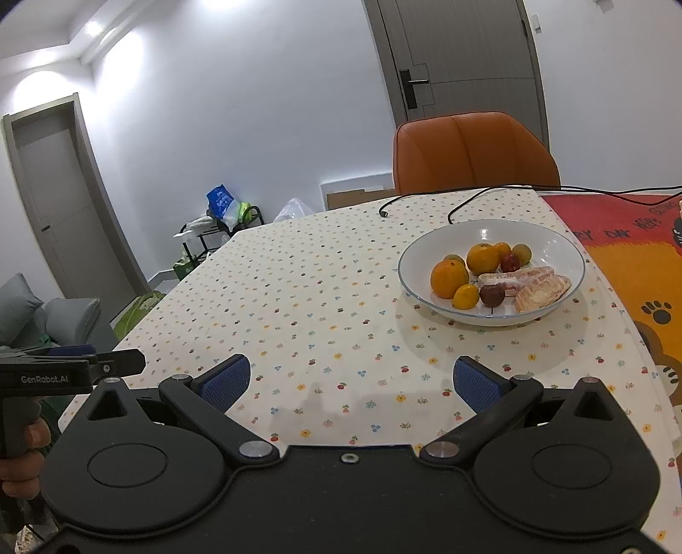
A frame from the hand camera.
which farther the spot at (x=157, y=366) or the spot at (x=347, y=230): spot at (x=347, y=230)
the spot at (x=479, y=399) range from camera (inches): 4.0
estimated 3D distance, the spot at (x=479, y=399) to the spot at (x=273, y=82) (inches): 80.2
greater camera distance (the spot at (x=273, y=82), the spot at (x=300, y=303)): spot at (x=273, y=82)
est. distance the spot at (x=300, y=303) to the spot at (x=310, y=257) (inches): 5.3
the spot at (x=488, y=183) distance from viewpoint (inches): 30.4
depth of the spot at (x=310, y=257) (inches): 20.6
